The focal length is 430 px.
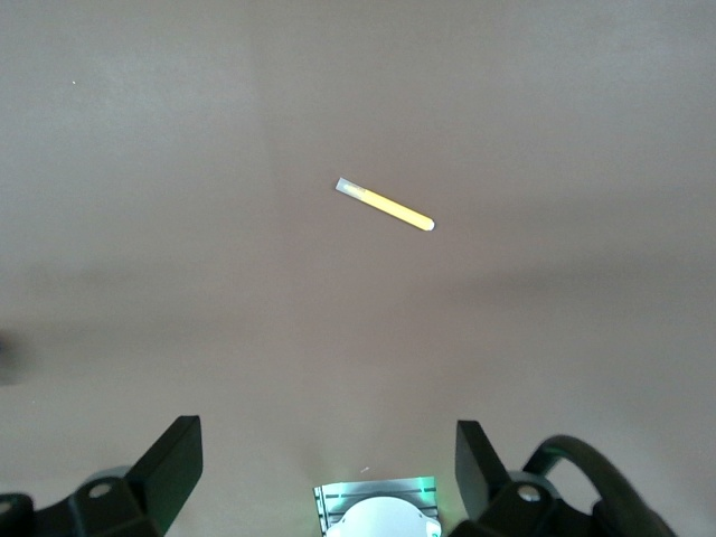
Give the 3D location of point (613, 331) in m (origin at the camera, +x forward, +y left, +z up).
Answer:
(0.601, -0.353, -0.086)

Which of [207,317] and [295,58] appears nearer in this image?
[295,58]

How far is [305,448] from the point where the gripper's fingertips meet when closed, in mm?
558

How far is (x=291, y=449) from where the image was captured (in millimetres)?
673

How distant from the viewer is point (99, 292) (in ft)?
1.949

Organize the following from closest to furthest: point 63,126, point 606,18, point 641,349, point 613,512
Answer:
point 613,512, point 606,18, point 63,126, point 641,349

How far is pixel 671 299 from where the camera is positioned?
0.584 m

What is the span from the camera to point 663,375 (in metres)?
0.622

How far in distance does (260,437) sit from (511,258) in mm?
459

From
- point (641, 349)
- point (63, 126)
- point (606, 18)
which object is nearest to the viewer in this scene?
point (606, 18)

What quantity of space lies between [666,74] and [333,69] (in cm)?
38.5

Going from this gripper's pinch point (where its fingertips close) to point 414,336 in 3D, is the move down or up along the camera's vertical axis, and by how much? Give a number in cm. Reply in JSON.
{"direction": "down", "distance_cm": 3.3}

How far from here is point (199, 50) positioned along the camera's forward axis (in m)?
0.496

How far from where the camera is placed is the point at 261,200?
55.0 centimetres

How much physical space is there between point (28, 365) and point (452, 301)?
2.048 ft

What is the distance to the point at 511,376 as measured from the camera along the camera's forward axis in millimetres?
626

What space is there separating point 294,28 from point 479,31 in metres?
0.209

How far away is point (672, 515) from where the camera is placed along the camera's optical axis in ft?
2.311

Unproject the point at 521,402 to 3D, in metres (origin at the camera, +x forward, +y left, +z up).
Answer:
(0.640, -0.239, -0.196)

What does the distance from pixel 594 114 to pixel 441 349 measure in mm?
355

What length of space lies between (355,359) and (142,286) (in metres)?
0.311

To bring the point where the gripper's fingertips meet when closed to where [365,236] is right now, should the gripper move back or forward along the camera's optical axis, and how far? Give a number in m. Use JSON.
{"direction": "forward", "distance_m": 0.399}

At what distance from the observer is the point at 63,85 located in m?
0.510

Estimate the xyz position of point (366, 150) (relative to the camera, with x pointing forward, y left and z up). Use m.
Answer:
(0.528, -0.007, 0.146)

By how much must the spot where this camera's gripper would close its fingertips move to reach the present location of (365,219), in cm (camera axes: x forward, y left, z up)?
(39.2, -1.7, 12.4)

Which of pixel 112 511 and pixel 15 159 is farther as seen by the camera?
pixel 15 159

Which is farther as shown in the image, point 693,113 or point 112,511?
point 693,113
